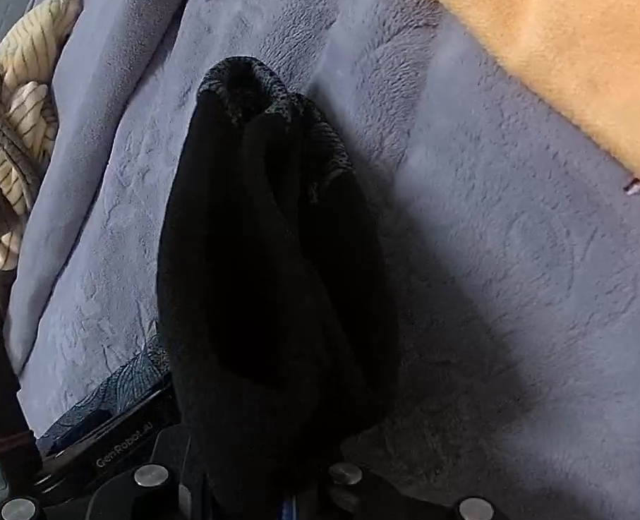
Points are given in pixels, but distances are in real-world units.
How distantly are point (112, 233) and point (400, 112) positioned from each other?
0.213 metres

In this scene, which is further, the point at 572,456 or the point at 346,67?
the point at 346,67

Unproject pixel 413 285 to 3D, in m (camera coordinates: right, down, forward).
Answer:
(0.028, 0.007, 0.126)

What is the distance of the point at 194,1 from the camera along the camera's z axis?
0.696 ft

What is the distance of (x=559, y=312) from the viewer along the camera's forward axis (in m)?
0.095

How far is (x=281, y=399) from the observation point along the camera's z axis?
0.080 m

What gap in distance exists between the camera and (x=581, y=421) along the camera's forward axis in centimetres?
8.6

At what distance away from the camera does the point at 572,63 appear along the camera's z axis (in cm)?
8.5

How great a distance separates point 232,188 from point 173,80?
0.160m

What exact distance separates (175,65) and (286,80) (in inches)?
3.53

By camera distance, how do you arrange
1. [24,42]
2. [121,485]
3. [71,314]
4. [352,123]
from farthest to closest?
1. [24,42]
2. [71,314]
3. [352,123]
4. [121,485]

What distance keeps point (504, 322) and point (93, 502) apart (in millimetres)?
103

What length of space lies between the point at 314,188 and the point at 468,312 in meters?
0.055

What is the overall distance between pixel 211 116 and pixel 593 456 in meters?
0.127

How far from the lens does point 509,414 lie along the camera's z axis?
0.330ft

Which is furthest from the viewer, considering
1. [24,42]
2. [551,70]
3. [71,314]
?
[24,42]

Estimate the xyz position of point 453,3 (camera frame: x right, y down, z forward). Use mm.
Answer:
(41, -73, 105)

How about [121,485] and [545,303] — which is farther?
[545,303]

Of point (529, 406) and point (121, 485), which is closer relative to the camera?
point (121, 485)

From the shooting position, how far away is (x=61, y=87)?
45.9cm

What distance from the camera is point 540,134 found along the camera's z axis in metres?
0.102

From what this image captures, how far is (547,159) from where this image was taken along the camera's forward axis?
100 mm

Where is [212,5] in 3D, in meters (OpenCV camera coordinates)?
(-0.052, -0.138, 0.199)
